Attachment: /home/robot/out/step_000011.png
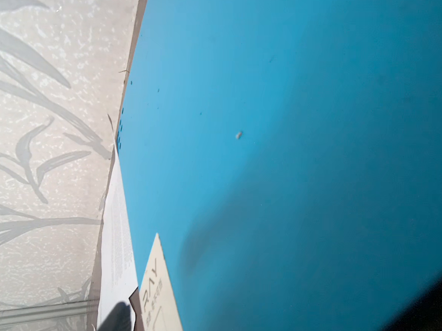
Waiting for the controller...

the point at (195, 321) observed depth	0.103 meters
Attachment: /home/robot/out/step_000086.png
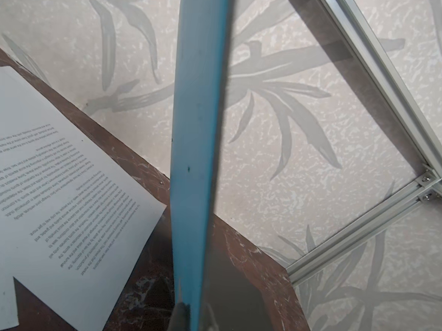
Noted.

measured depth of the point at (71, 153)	0.318 meters
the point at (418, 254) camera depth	0.555 meters
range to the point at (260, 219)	0.615 meters
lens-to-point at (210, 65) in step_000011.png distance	0.118 meters
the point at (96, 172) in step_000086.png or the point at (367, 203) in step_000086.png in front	the point at (96, 172) in step_000086.png
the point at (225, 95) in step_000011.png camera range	0.103 meters
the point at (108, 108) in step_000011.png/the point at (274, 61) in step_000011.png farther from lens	the point at (108, 108) in step_000011.png
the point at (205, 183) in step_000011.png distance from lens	0.109 meters
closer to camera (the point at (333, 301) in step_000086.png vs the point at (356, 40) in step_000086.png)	the point at (356, 40) in step_000086.png
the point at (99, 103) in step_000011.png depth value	0.459 meters
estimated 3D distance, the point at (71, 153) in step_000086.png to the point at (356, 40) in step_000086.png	0.454 meters
